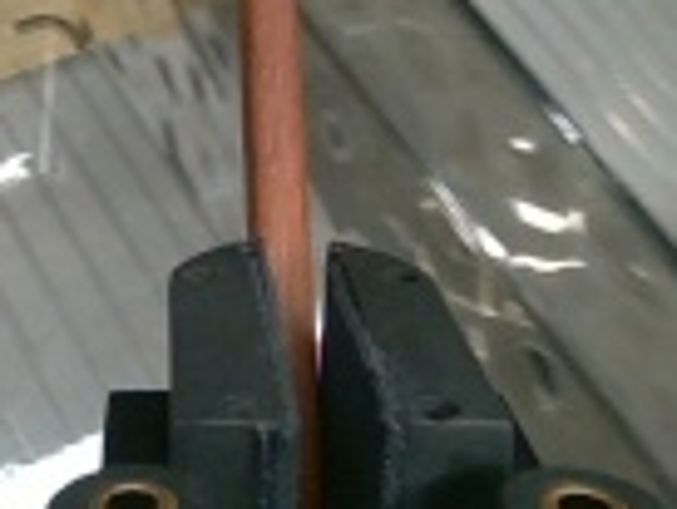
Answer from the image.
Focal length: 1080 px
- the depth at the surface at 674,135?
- Approx. 287 mm
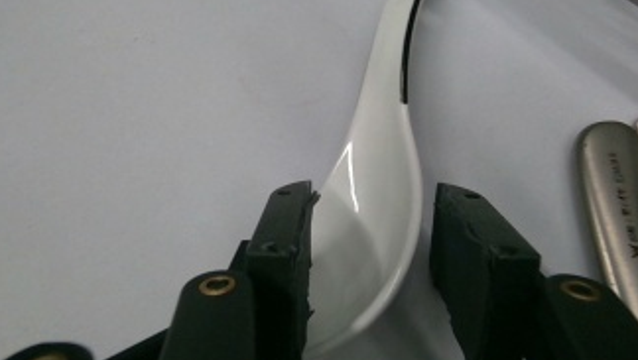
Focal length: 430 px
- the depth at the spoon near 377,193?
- Approx. 97 mm
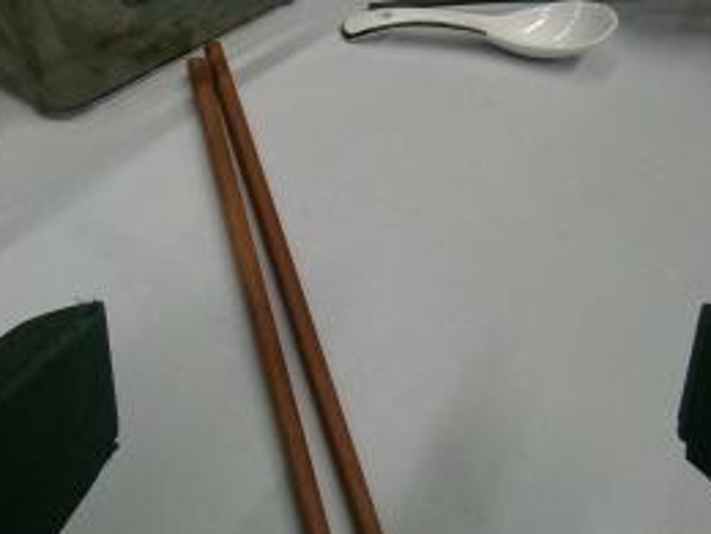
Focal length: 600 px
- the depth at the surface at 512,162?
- Approx. 242 mm
